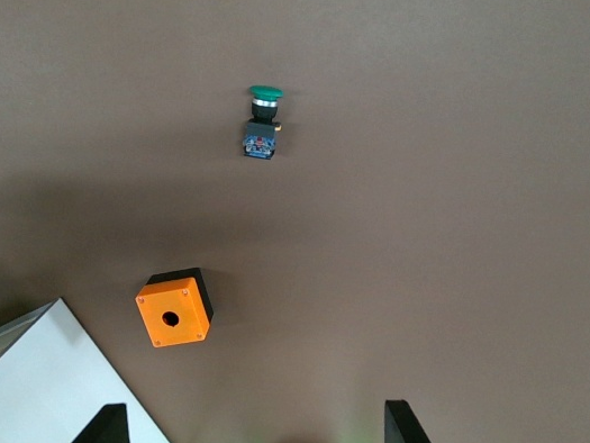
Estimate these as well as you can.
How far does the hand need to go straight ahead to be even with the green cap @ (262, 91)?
34.3 cm
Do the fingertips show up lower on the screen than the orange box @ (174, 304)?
yes
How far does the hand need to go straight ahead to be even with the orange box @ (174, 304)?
38.3 cm
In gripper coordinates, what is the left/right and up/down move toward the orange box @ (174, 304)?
left by 12.6 cm; down by 5.3 cm
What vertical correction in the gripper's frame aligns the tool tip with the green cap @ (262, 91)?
up by 19.7 cm
